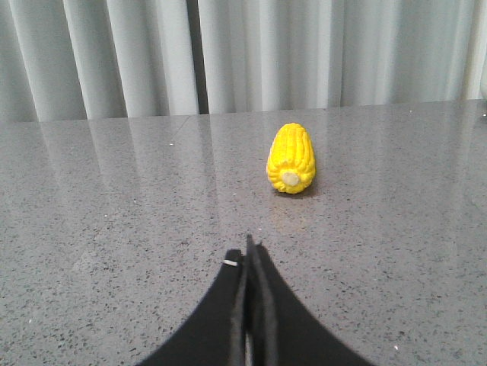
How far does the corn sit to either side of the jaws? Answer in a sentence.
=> The lateral shift required before the jaws line up with the corn is 4.5 centimeters right.
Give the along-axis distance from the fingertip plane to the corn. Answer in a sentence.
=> The approach-axis offset between the TCP and the corn is 25.8 centimeters.
